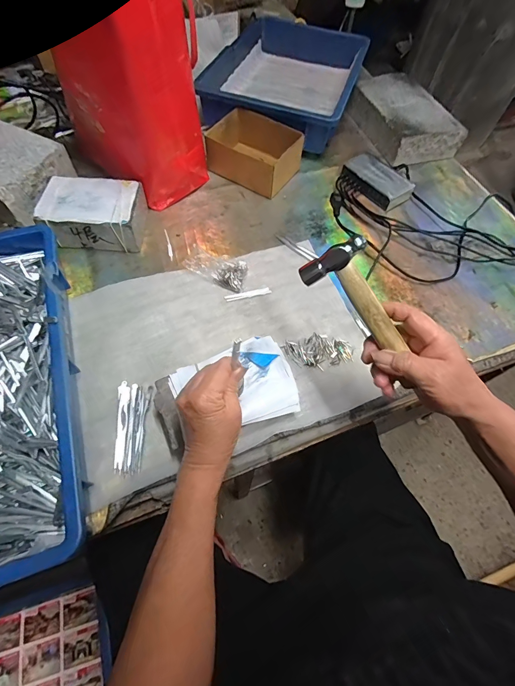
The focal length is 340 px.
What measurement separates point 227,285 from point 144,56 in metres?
0.296

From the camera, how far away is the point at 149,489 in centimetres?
38.9

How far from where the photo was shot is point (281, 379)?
42.1 cm

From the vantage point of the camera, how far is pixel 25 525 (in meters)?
0.345

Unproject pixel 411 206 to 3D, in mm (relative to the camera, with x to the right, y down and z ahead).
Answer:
(290, -256, 635)

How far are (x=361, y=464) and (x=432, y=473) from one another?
573 millimetres

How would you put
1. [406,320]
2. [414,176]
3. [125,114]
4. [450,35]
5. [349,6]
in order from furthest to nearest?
[450,35]
[349,6]
[414,176]
[125,114]
[406,320]

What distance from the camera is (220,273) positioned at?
527 millimetres

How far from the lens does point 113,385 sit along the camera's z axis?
0.443 m

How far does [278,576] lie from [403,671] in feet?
2.228

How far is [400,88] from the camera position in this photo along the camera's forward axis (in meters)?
0.717

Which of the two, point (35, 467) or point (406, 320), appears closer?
point (406, 320)

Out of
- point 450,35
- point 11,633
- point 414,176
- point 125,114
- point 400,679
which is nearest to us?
point 400,679

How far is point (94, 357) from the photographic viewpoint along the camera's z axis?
45.5cm

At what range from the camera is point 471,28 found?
1.159 meters

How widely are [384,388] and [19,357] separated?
0.405m

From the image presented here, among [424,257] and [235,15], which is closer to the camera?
[424,257]

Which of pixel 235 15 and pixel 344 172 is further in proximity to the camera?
pixel 235 15

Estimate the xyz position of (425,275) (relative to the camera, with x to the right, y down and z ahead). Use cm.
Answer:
(28.2, -11.4, 57.0)

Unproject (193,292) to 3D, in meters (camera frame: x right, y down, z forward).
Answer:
(-0.099, -0.078, 0.519)

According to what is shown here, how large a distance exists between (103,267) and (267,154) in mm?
392

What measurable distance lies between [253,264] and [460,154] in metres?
1.407

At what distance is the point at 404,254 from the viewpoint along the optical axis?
578 millimetres
